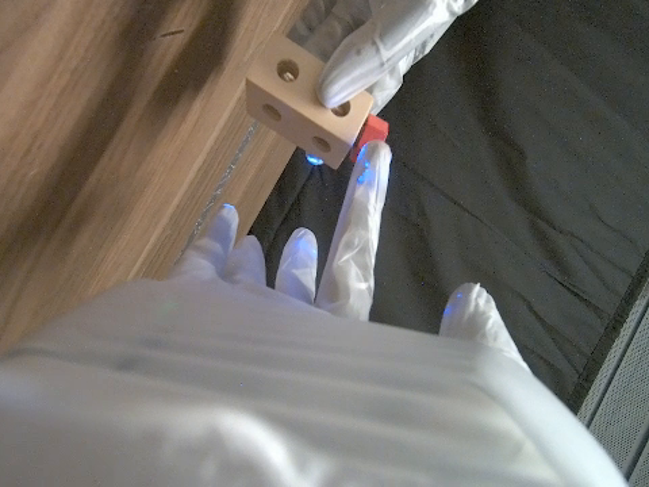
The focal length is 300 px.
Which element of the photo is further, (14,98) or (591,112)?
(591,112)

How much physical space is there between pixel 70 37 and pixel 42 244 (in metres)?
0.113

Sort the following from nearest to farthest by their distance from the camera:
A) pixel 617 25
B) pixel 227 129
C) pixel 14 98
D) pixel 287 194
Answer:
pixel 14 98 < pixel 227 129 < pixel 287 194 < pixel 617 25

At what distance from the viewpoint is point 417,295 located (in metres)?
0.656

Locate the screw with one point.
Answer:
[373, 129]

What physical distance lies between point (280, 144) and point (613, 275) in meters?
0.783

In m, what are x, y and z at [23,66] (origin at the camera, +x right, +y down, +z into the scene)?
(-0.132, -0.071, 0.129)

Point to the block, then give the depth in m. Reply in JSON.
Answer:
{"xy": [306, 111], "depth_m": 0.127}

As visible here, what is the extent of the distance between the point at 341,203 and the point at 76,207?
0.499 meters

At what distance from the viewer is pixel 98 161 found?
0.190 m

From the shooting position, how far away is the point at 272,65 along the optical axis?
0.123 m

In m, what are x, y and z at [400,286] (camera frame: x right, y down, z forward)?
(0.164, 0.086, 0.654)

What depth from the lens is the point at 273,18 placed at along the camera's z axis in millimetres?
303

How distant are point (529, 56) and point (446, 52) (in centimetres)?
18.6

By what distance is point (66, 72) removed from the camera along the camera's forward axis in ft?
0.482

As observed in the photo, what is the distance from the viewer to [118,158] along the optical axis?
0.671ft

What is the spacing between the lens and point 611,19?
718mm

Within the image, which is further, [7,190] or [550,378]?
[550,378]

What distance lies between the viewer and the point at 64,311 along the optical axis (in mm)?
228
